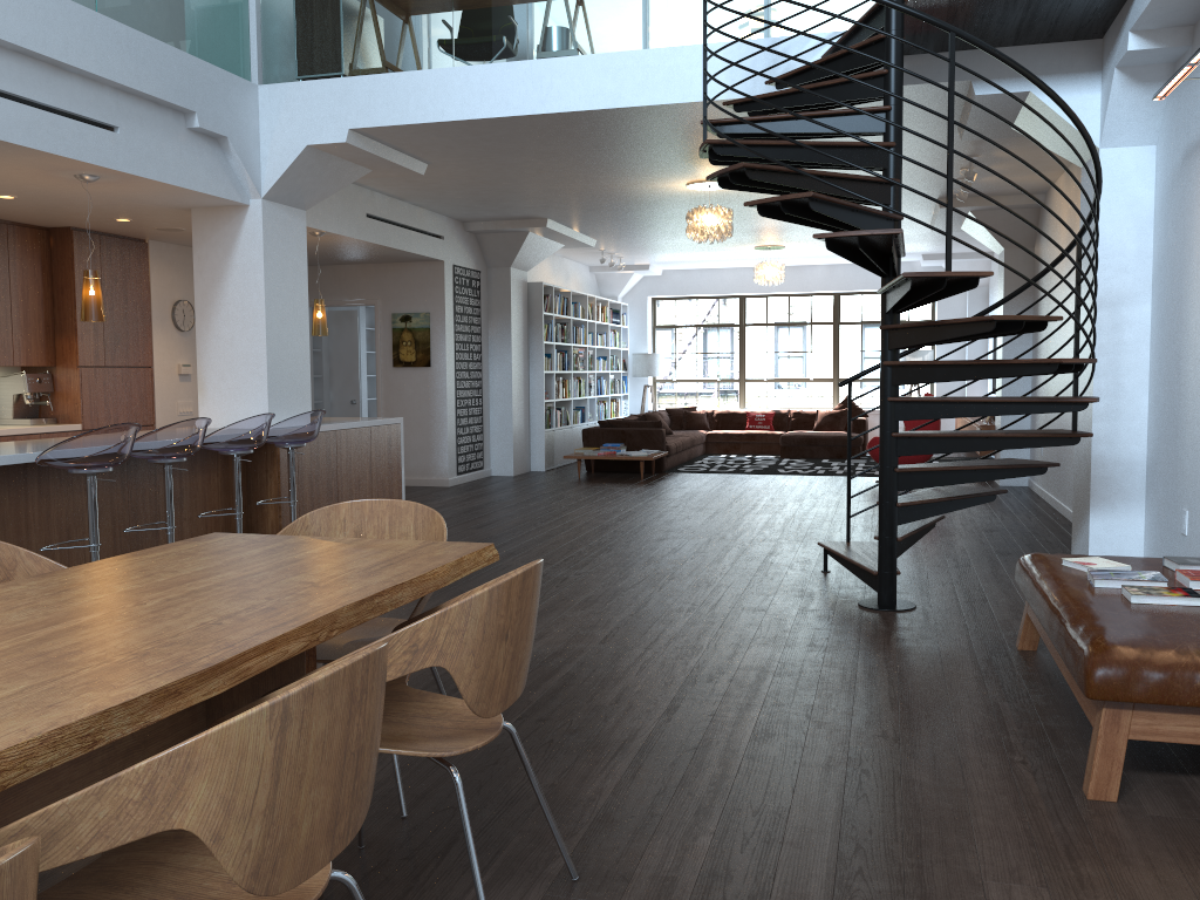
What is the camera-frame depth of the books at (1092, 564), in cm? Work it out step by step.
Edge pixels: (1063, 565), (1127, 564)
True span across the line of sight ≈ 25.8 cm
Span in pixels = √((1127 - 1063)² + (565 - 564)²) = 64 px
Focal length ≈ 1040 px
Depth = focal length · true span / span in pixels = 1040 · 25.8 / 64 = 419.2 cm
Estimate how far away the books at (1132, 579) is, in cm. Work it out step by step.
Edge pixels: (1088, 580), (1166, 579)
True span across the line of sight ≈ 28.9 cm
Span in pixels = √((1166 - 1088)² + (580 - 579)²) = 78 px
Depth = focal length · true span / span in pixels = 1040 · 28.9 / 78 = 385.3 cm
